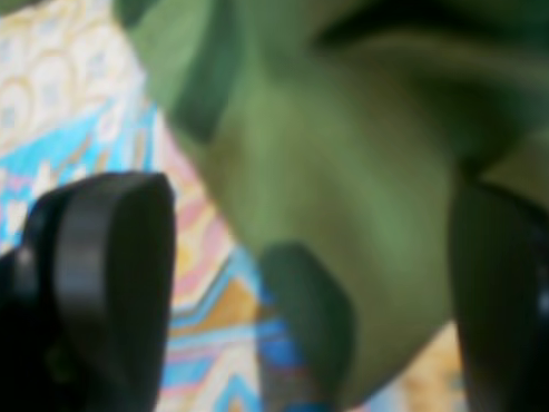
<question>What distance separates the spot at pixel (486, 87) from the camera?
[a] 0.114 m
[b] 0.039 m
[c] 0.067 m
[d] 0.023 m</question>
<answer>a</answer>
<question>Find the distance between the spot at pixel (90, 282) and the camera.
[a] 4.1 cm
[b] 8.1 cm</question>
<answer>b</answer>
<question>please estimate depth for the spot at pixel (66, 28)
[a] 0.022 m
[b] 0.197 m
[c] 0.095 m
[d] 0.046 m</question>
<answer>b</answer>
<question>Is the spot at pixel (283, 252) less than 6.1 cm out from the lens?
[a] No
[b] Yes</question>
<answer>a</answer>
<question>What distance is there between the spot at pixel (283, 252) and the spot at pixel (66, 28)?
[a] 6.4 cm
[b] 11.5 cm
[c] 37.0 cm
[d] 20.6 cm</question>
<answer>b</answer>
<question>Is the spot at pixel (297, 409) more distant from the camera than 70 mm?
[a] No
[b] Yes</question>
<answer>b</answer>
